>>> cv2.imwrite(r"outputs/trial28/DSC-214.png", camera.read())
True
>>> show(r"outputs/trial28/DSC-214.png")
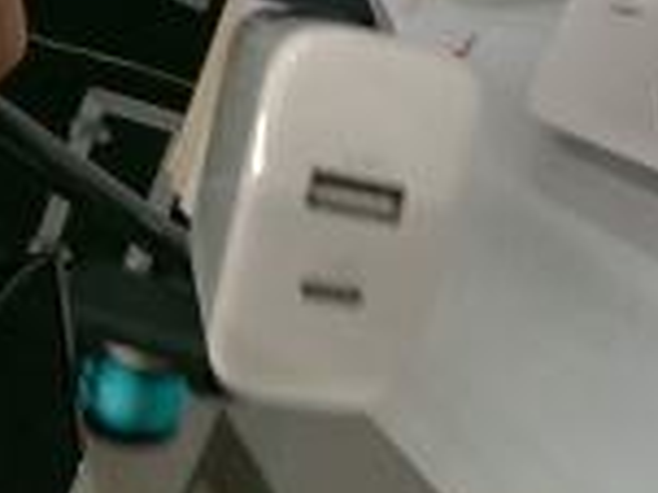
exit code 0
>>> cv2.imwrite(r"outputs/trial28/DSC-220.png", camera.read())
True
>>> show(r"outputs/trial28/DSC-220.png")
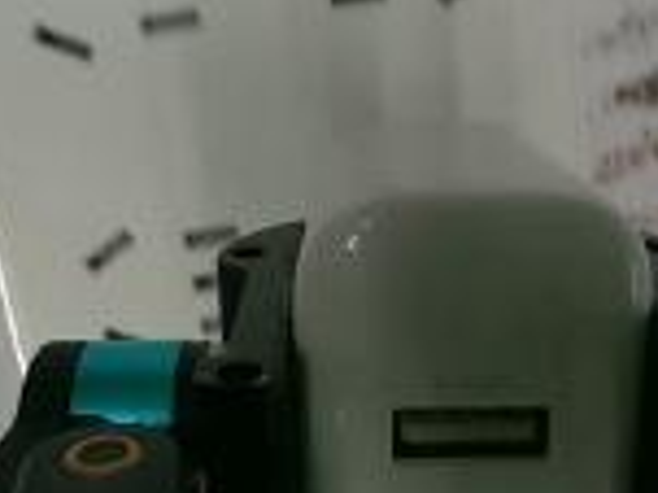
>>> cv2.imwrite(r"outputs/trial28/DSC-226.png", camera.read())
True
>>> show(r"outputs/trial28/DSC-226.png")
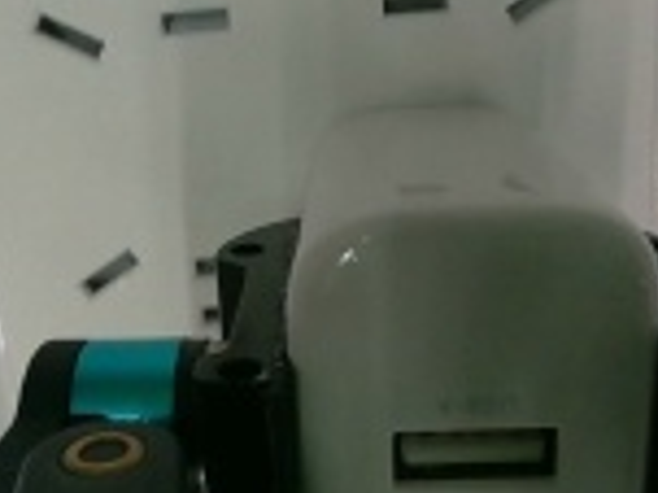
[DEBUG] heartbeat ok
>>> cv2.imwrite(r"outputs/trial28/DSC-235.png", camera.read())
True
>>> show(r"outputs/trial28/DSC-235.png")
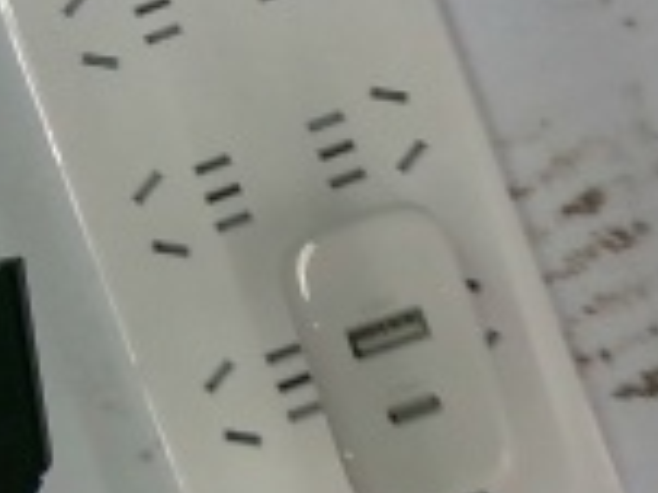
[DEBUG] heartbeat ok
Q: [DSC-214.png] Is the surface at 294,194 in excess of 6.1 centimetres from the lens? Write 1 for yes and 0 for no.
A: 1
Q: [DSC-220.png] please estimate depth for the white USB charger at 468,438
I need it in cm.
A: 8.3 centimetres.
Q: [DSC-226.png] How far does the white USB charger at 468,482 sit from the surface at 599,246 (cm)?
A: 2.2 centimetres.
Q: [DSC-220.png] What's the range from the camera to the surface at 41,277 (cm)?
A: 13.2 centimetres.
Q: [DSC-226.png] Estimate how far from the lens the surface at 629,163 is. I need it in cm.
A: 10.8 centimetres.
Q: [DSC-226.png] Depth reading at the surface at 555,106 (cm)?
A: 11.5 centimetres.
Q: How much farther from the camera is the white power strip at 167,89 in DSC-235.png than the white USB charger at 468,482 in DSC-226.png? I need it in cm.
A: 12.2 centimetres.
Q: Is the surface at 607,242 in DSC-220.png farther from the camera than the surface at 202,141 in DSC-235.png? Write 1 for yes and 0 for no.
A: 0
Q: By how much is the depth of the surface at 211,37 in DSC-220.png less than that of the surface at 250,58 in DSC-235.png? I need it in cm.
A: 7.2 centimetres.
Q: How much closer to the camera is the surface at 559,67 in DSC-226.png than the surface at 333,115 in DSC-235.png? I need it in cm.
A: 8.6 centimetres.
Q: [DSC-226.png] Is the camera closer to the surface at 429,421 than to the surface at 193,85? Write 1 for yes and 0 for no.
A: 1
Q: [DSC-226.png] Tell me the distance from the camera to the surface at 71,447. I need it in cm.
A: 7.4 centimetres.
